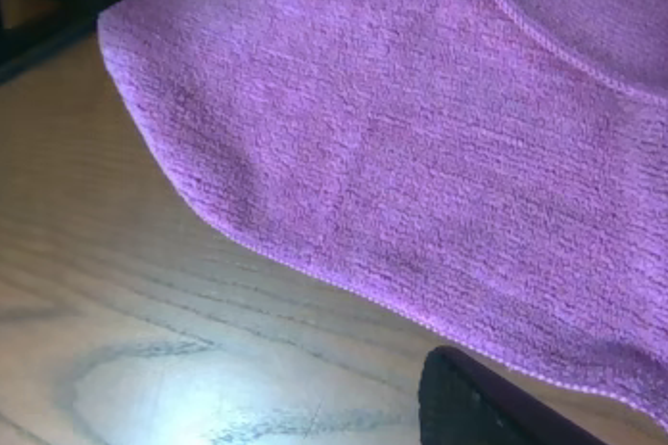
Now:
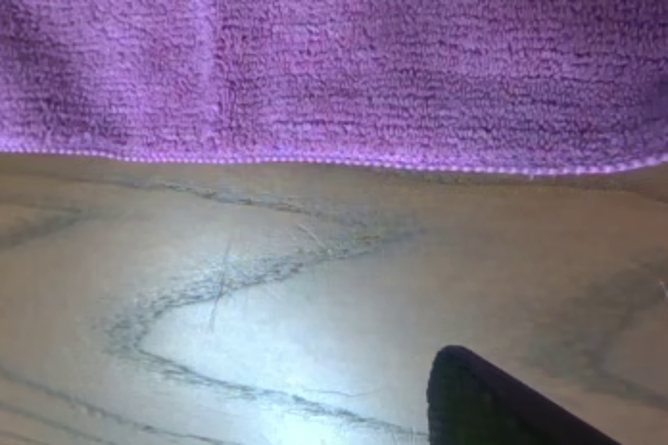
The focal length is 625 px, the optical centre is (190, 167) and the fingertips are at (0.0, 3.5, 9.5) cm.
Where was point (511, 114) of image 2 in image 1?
[512, 324]
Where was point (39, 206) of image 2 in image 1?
[180, 332]
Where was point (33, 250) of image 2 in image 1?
[165, 363]
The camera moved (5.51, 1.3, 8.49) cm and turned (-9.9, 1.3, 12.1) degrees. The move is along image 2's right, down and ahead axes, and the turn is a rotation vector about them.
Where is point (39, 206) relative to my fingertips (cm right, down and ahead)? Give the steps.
Match in image 1: (180, 332)
Lens distortion: small
Without the rotation = (180, 332) rotated by (9.9, -1.3, -12.1) degrees = (189, 221)
Disparity in x = 189 - 39 = 150 px
Pixels from centre = 189 - 190 = -1 px
Depth = (focal length * move right - pixels from centre * move ahead) / disparity = (625 * 5.51 - (-1) * 8.49) / 150 = (3443.75 - (-8.49)) / 150 = 3452.24 / 150 = 23.0 cm
Right of the camera = (x - centre x) * depth / focal length = (39 - 190) * 23.0 / 625 = -5.6 cm
Down from the camera = (y - centre y) * depth / focal length = (206 - 167) * 23.0 / 625 = 1.4 cm
Offset = (right, down, depth) - fingertips = (-5.6, 1.4, 23.0) - (0.0, 3.5, 9.5) = (-5.6, -2.1, 13.5) cm
Between the fingers? no
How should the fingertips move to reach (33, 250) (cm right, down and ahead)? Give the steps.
Match in image 1: (165, 363)
Lens distortion: small
Without the rotation = (165, 363) rotated by (9.9, -1.3, -12.1) degrees = (181, 253)
Disparity in x = 181 - 33 = 148 px
Pixels from centre = 181 - 190 = -9 px
Depth = (focal length * move right - pixels from centre * move ahead) / disparity = (625 * 5.51 - (-9) * 8.49) / 148 = (3443.75 - (-76.41)) / 148 = 3520.16 / 148 = 23.8 cm
Right of the camera = (x - centre x) * depth / focal length = (33 - 190) * 23.8 / 625 = -6.0 cm
Down from the camera = (y - centre y) * depth / focal length = (250 - 167) * 23.8 / 625 = 3.2 cm
Offset = (right, down, depth) - fingertips = (-6.0, 3.2, 23.8) - (0.0, 3.5, 9.5) = (-6.0, -0.3, 14.3) cm
Between the fingers? no
